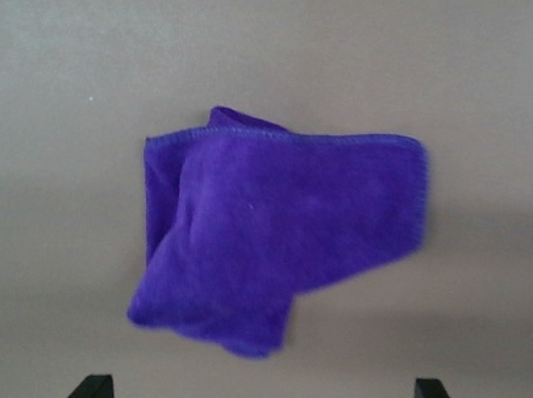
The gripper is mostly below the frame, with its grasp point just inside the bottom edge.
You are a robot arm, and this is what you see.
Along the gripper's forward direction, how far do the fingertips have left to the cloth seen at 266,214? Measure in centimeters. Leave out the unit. 12.2
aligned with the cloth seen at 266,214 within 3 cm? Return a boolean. false
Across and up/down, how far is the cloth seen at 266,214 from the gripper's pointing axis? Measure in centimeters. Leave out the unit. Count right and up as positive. -0.8, 4.0
